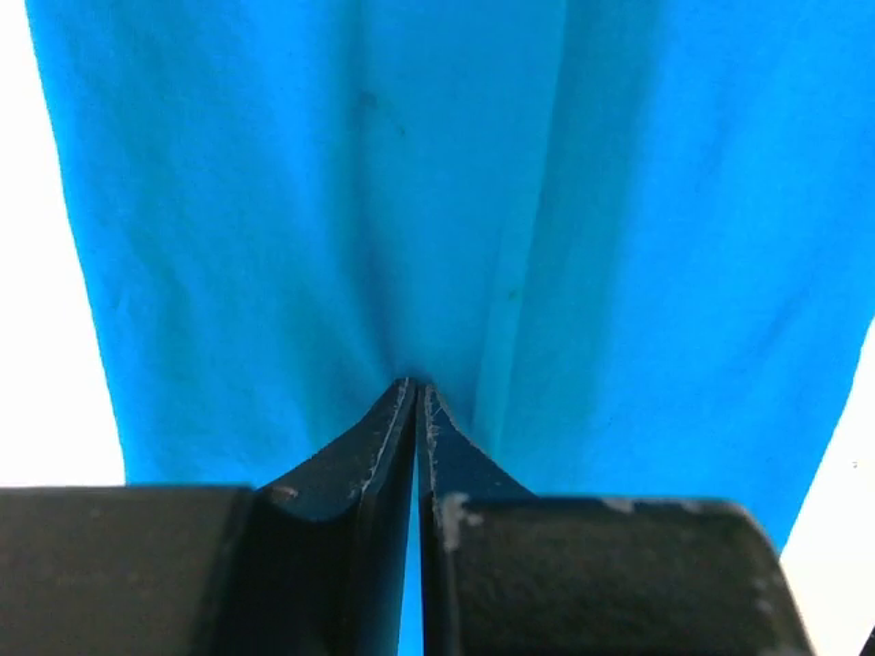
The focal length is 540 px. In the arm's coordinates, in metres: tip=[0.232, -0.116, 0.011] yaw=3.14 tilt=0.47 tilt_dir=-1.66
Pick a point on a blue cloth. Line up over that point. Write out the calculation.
Blue cloth: at (581, 215)
Going straight down, the gripper lands at: (416, 387)
Error right in the image: about 0.043 m
Error up in the image: about 0.049 m
Image right, in the arm's axes = (cos(yaw), sin(yaw)) = (cos(3.14), sin(3.14)) = (-1.000, 0.002)
Image up, in the arm's axes = (-sin(yaw), cos(yaw)) = (-0.002, -1.000)
Move = error right * image right + error up * image up = 0.043 * (-1.000, 0.002) + 0.049 * (-0.002, -1.000) = (-0.043, -0.049) m
Target = tip + move = (0.232, -0.116) + (-0.043, -0.049) = (0.189, -0.165) m
Distance to move = sqrt((-0.043)^2 + (-0.049)^2) = 0.065 m
Lined up before moving (within 0.02 m)? 0.065 >= 0.02, so no
